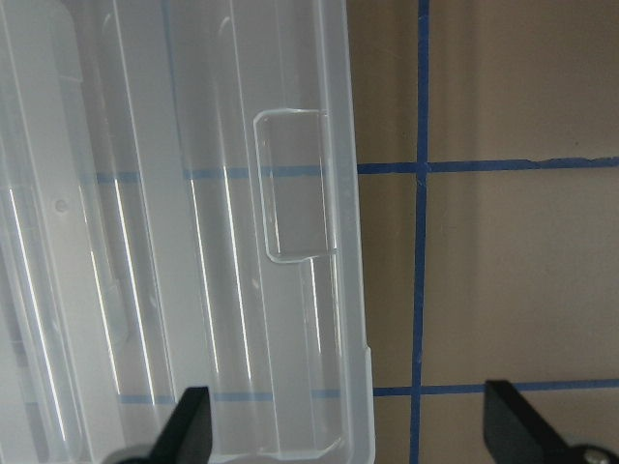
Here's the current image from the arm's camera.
est. distance the surface at (537,130) to the surface at (604,109)	0.065 metres
est. distance the surface at (482,329) to the surface at (528,424)	0.377 metres
est. distance the surface at (538,66) to the surface at (418,428)	0.390 metres
depth reading for the surface at (604,109)	0.424 metres
depth to the surface at (482,329)	0.470 metres
the surface at (587,191) distance from lens	0.440 metres
